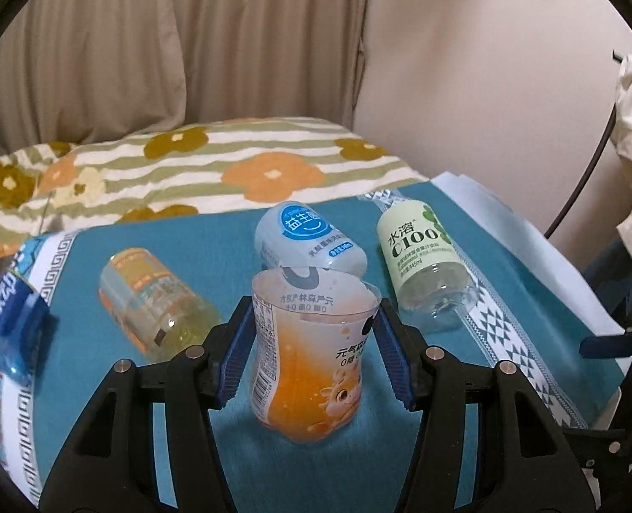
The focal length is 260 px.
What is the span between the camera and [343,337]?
3.62 inches

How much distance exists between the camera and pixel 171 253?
227mm

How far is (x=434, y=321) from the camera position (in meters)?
0.197

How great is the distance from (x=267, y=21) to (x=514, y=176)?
1234 millimetres

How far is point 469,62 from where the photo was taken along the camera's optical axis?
58.1cm

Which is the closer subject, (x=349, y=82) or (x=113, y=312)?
(x=113, y=312)

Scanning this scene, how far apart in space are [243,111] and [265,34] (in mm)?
428

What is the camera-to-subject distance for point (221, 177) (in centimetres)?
67.5

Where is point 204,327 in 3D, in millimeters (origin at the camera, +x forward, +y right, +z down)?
(146, -68, 45)

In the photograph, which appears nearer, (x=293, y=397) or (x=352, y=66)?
(x=293, y=397)

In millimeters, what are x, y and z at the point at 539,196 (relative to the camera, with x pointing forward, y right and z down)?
(533, 651, -157)

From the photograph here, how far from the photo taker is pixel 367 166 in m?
0.792

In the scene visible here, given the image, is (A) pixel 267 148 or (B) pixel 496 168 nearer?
(B) pixel 496 168

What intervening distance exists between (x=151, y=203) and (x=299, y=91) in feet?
3.297

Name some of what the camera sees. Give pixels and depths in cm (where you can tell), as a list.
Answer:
- teal cloth (404, 463)
- blue bottle (12, 332)
- orange cut-bottle cup (309, 358): 9.2 cm

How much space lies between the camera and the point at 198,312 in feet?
0.446

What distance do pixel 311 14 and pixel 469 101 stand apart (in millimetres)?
902

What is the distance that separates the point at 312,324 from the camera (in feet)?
0.290
